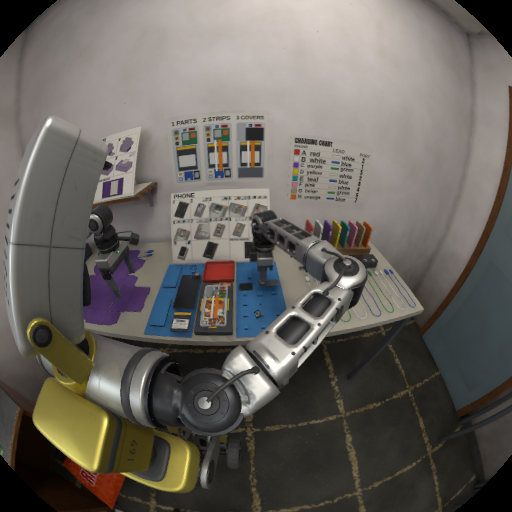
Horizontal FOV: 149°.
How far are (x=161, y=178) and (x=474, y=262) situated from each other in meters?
1.97

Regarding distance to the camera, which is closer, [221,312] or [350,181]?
[221,312]

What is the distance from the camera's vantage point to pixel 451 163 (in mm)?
717

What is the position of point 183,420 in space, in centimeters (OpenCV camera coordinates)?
(-8.8, 19.9, 16.5)

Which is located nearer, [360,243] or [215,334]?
[215,334]

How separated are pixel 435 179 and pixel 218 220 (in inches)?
52.65

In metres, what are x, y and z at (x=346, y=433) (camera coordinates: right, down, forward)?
(0.546, 1.070, 0.736)

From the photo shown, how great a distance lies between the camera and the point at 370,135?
2.246 feet

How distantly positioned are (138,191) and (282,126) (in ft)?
2.08

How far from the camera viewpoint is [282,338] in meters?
0.25

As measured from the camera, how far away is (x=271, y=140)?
708 mm

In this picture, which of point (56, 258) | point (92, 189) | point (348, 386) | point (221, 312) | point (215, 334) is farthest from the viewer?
point (348, 386)

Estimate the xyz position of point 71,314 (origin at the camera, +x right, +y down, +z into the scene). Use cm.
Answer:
(-20.8, 6.6, 14.3)

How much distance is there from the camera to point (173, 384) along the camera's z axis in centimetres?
18.8

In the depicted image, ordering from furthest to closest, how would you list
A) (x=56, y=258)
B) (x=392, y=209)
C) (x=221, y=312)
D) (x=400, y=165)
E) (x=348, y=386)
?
(x=348, y=386) → (x=392, y=209) → (x=400, y=165) → (x=221, y=312) → (x=56, y=258)

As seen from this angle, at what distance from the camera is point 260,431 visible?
2.645 feet

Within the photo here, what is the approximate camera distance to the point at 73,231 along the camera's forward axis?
0.14 m

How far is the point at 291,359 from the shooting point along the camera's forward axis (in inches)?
8.69

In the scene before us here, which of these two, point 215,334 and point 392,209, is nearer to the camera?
point 215,334

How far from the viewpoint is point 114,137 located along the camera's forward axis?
56.2cm

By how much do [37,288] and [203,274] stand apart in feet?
2.01

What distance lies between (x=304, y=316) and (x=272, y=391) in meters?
0.12

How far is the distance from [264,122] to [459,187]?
58.49 inches
